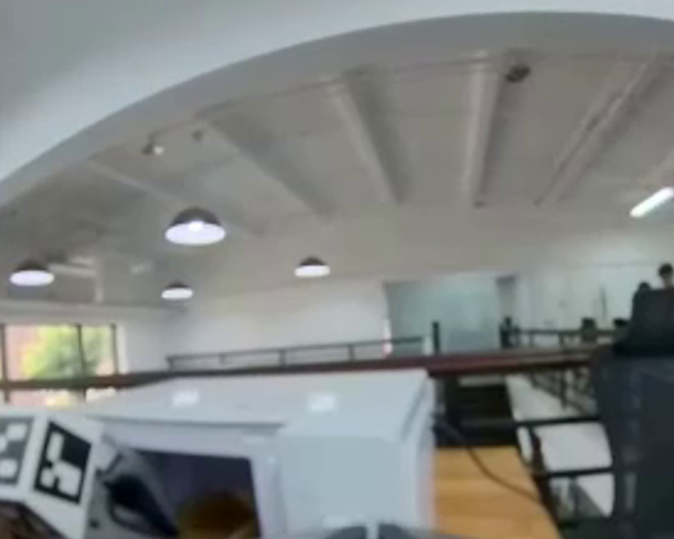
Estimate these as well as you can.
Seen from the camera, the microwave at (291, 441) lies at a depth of 0.23 m.
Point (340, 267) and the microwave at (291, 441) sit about 5.40 m from each other.
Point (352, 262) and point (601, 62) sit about 3.94 m from each other.
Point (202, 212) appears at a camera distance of 3.42 m.
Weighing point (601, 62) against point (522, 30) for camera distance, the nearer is point (522, 30).
